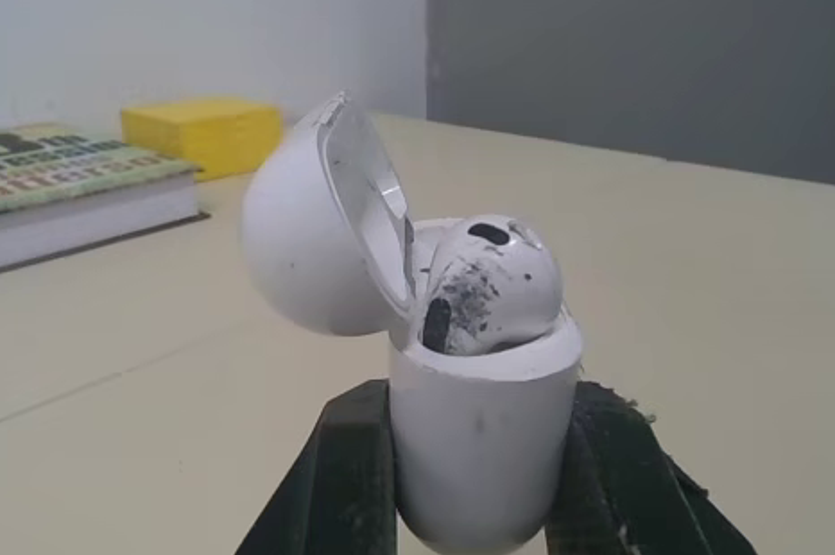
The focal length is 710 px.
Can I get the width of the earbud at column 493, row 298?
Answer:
That'd be about 1.4 cm.
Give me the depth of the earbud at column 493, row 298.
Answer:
The depth is 7.1 cm.
